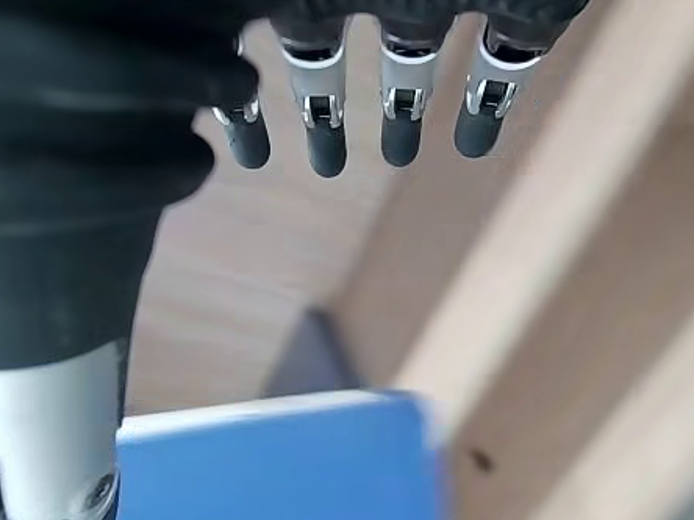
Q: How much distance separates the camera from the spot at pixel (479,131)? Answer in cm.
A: Roughly 17.8 cm.
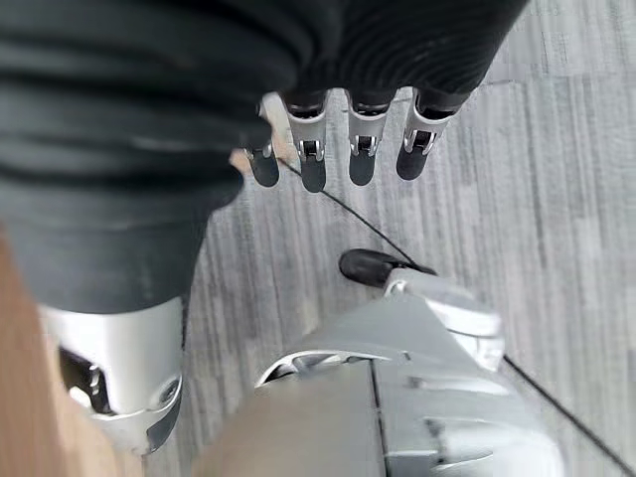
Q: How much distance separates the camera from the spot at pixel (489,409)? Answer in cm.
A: Roughly 11.4 cm.
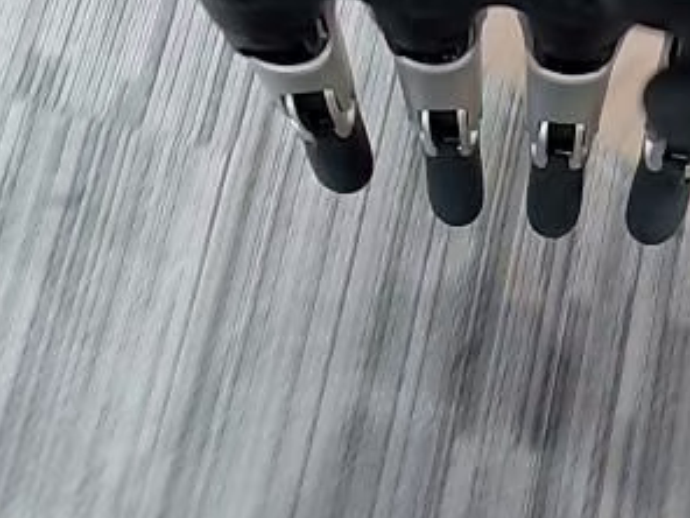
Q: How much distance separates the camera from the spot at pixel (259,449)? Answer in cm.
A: Roughly 60.4 cm.
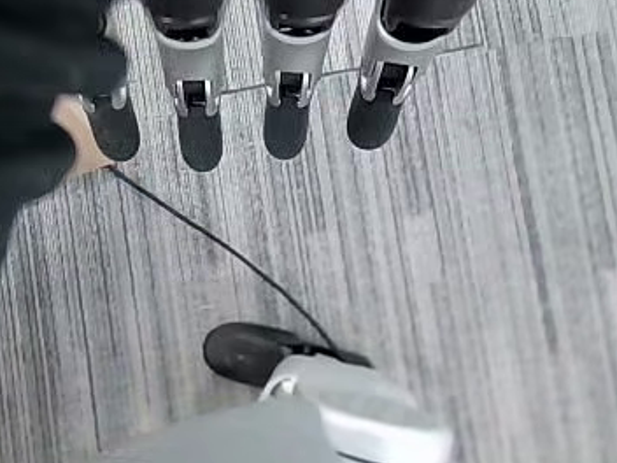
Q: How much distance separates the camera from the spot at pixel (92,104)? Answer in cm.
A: Roughly 14.8 cm.
